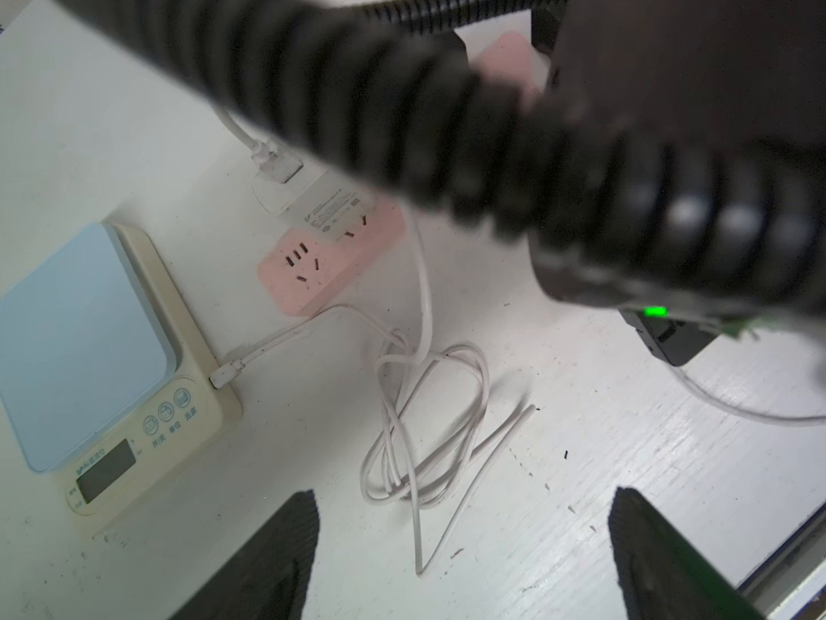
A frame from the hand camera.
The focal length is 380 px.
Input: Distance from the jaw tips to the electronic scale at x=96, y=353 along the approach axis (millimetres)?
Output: approximately 154 mm
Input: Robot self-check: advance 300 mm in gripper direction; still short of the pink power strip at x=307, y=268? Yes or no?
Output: no
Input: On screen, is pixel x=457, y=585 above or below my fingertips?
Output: below
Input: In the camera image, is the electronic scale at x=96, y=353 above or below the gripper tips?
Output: above
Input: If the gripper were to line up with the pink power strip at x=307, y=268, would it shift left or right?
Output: left
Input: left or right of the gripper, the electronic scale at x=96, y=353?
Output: left
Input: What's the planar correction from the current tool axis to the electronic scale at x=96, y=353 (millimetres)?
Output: 253 mm to the left and 63 mm down
